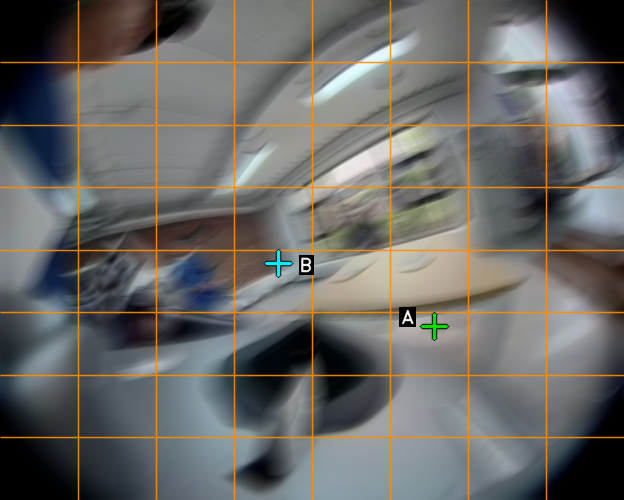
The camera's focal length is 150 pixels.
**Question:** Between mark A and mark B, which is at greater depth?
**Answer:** Mark B.

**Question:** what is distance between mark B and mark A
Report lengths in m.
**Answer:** 3.95 m.

